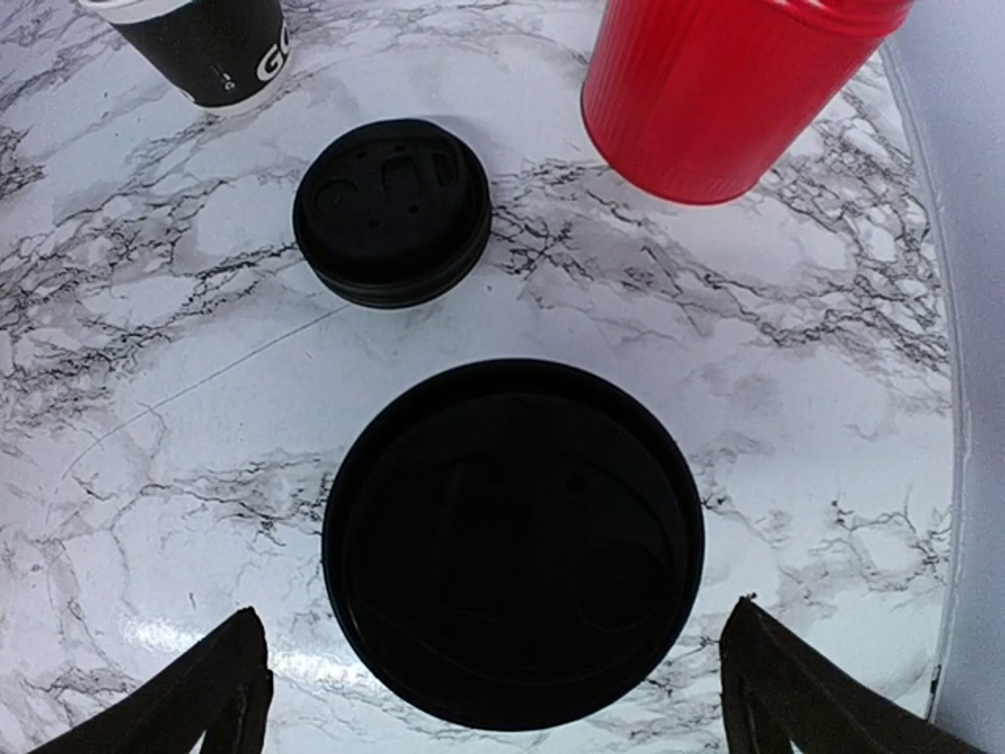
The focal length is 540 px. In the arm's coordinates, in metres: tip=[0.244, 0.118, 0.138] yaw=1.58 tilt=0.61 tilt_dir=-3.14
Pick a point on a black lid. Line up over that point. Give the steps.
Black lid: at (514, 534)
Going straight down, the gripper lands at: (494, 625)
Offset right in the image ~ 0.004 m
Offset up in the image ~ 0.020 m
Image right, in the arm's axes = (cos(yaw), sin(yaw)) = (cos(1.58), sin(1.58)) = (-0.009, 1.000)
Image up, in the arm's axes = (-sin(yaw), cos(yaw)) = (-1.000, -0.009)
Move = offset right * image right + offset up * image up = 0.004 * (-0.009, 1.000) + 0.020 * (-1.000, -0.009) = (-0.020, 0.004) m
New position = tip + move = (0.244, 0.118) + (-0.020, 0.004) = (0.224, 0.122) m
Distance to move = sqrt((-0.020)**2 + 0.004**2) = 0.02040 m
Lined up to begin with (within 0.02 m)? 0.02040 >= 0.02, so no
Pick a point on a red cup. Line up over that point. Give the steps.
Red cup: at (702, 87)
Going straight down, the gripper lands at: (494, 625)
Offset right in the image ~ 0.075 m
Offset up in the image ~ 0.160 m
Image right, in the arm's axes = (cos(yaw), sin(yaw)) = (cos(1.58), sin(1.58)) = (-0.009, 1.000)
Image up, in the arm's axes = (-sin(yaw), cos(yaw)) = (-1.000, -0.009)
Move = offset right * image right + offset up * image up = 0.075 * (-0.009, 1.000) + 0.160 * (-1.000, -0.009) = (-0.161, 0.074) m
New position = tip + move = (0.244, 0.118) + (-0.161, 0.074) = (0.083, 0.192) m
Distance to move = sqrt((-0.161)**2 + 0.074**2) = 0.177 m
Lined up to begin with (within 0.02 m)? 0.177 >= 0.02, so no
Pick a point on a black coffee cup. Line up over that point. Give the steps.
Black coffee cup: at (222, 51)
Going straight down, the gripper lands at: (494, 625)
Offset right in the image ~ -0.122 m
Offset up in the image ~ 0.215 m
Image right, in the arm's axes = (cos(yaw), sin(yaw)) = (cos(1.58), sin(1.58)) = (-0.009, 1.000)
Image up, in the arm's axes = (-sin(yaw), cos(yaw)) = (-1.000, -0.009)
Move = offset right * image right + offset up * image up = -0.122 * (-0.009, 1.000) + 0.215 * (-1.000, -0.009) = (-0.214, -0.124) m
New position = tip + move = (0.244, 0.118) + (-0.214, -0.124) = (0.030, -0.006) m
Distance to move = sqrt((-0.214)**2 + (-0.124)**2) = 0.247 m
Lined up to begin with (within 0.02 m)? 0.247 >= 0.02, so no
